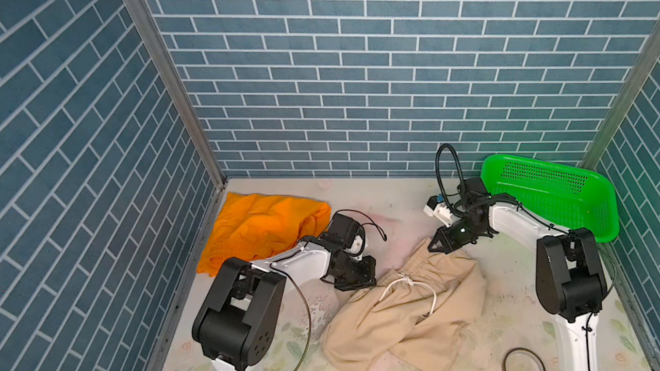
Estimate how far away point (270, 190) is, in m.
1.233
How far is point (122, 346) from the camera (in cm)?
81.8
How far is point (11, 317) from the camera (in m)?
0.571
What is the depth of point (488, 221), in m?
0.803
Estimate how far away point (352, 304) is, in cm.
87.7
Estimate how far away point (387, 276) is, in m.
0.967
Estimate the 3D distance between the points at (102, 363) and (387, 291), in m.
0.602
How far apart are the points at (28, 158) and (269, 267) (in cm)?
42.6
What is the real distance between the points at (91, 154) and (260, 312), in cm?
52.8
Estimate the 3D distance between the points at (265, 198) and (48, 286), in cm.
58.3
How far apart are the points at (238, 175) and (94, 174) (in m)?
0.558
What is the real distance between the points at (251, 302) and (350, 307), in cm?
38.3
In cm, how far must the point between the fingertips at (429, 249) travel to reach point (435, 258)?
3.2
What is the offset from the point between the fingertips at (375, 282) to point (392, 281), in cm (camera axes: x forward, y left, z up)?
-2.8, -4.3, 0.8
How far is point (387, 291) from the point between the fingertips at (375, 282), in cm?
5.5
